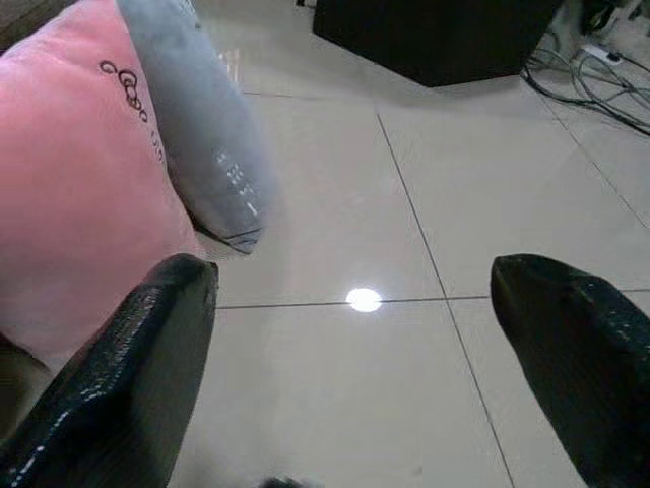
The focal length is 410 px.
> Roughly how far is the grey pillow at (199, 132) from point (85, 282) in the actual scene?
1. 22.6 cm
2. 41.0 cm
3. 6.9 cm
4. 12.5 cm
1
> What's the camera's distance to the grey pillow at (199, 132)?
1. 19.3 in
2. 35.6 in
1
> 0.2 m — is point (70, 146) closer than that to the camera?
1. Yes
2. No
2
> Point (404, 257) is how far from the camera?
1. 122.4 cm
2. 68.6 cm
2
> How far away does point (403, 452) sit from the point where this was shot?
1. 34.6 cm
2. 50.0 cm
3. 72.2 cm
2
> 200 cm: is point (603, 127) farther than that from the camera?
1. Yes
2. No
2
